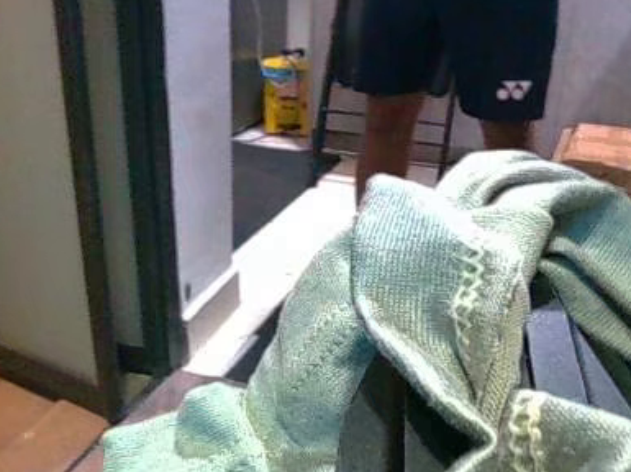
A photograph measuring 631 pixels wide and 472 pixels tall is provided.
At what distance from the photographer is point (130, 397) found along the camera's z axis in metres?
1.14

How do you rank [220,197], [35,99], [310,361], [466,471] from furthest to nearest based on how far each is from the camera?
1. [220,197]
2. [35,99]
3. [310,361]
4. [466,471]

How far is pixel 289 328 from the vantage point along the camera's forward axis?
104 millimetres

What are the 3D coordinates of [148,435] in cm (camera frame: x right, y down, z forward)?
(-2.7, 3.3, 11.6)

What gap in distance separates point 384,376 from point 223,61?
1171 mm

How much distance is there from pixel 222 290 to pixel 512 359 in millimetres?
1267

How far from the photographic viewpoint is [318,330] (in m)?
0.10

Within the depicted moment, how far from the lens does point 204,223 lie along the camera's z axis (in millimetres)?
1225

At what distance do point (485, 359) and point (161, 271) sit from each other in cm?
108.6

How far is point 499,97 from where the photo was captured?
3.650ft

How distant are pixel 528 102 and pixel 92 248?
2.411 ft

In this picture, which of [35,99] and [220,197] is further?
[220,197]

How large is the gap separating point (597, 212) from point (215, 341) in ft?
3.99

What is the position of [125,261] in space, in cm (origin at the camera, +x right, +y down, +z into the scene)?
(-29.9, 3.8, 110.2)

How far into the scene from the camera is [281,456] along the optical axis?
95mm

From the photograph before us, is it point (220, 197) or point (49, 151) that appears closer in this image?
point (49, 151)

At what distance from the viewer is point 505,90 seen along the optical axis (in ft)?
3.63

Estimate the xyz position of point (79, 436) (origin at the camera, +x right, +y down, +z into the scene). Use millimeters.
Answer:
(-350, 299, 1066)

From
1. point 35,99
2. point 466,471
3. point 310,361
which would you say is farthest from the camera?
point 35,99

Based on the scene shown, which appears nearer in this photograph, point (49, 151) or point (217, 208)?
point (49, 151)

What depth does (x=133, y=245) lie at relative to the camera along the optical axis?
3.609 ft

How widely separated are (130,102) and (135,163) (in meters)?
0.09

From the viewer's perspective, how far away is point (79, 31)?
880mm
